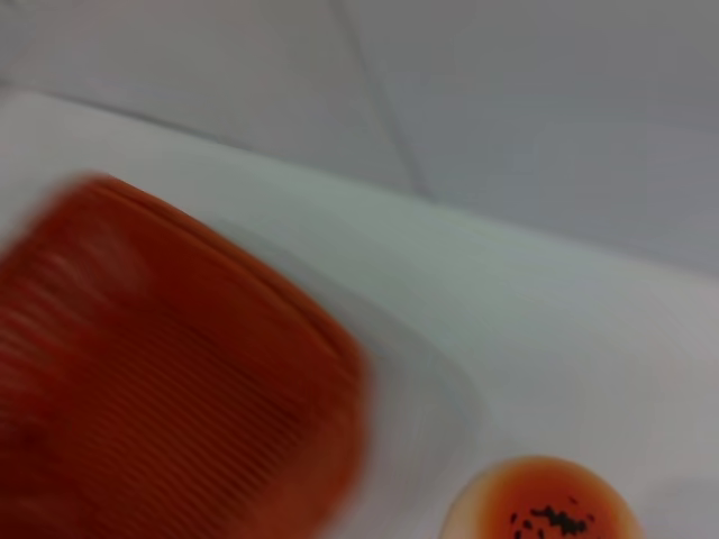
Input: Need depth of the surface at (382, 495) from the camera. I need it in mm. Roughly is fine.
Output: Approximately 364 millimetres.
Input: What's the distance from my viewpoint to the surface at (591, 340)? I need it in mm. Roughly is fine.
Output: Approximately 370 millimetres.
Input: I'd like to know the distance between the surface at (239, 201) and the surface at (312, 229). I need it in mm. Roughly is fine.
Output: Approximately 80 millimetres.
